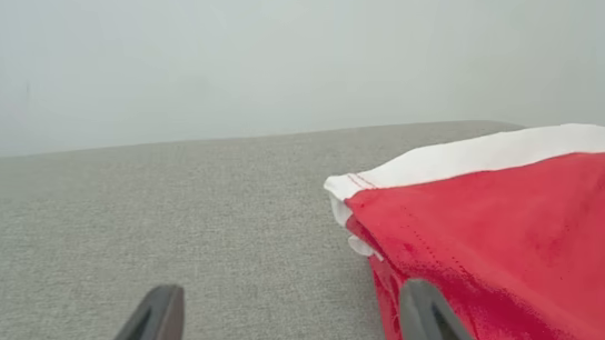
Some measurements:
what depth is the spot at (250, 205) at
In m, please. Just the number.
0.361
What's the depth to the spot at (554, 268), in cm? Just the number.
20.4
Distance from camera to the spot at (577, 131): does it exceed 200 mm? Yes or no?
Yes.
